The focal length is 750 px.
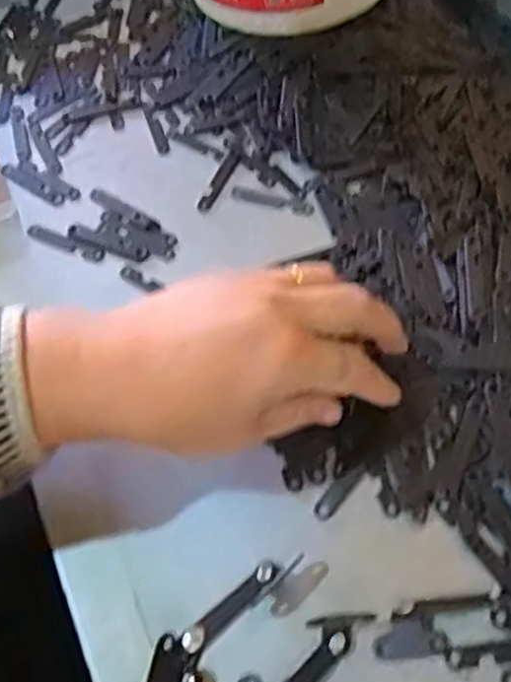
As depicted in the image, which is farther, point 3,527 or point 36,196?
point 3,527

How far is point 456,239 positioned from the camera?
15.99 inches

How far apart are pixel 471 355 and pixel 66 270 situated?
0.748 ft

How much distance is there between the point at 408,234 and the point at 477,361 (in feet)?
0.286

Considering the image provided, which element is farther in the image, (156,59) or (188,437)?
(156,59)

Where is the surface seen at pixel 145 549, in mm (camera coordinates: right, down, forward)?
(-47, 89, 351)

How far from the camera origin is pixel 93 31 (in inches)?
21.28

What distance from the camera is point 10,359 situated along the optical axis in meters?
0.302

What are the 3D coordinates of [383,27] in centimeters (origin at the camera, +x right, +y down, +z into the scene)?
(9.0, -22.2, 50.1)

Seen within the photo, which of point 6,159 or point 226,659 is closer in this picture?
point 226,659

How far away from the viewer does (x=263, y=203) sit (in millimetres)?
448

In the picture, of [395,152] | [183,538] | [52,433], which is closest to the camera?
[52,433]

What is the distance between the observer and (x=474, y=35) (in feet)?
1.582

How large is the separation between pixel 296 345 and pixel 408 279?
125 millimetres

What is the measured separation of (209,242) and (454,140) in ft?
0.534

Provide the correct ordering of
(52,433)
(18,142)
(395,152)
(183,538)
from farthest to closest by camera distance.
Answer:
(18,142), (395,152), (183,538), (52,433)

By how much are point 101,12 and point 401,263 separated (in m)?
0.321

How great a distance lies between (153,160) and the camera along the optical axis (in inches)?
18.54

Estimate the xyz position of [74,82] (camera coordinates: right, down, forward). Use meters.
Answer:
(-0.126, -0.181, 0.512)

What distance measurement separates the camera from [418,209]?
0.422 metres

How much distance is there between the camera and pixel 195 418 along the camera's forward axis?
0.995 feet

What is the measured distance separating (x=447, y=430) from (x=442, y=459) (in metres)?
0.015

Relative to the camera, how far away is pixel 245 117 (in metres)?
0.479
